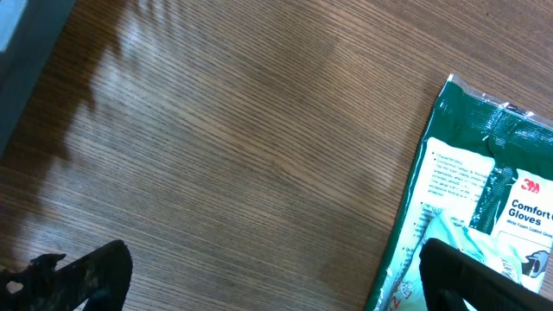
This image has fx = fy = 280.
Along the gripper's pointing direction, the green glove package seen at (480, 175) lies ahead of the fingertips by 10.5 centimetres.
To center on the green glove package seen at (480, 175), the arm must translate right.
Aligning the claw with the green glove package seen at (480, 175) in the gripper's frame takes 14.9 centimetres to the right and 2.9 centimetres down.
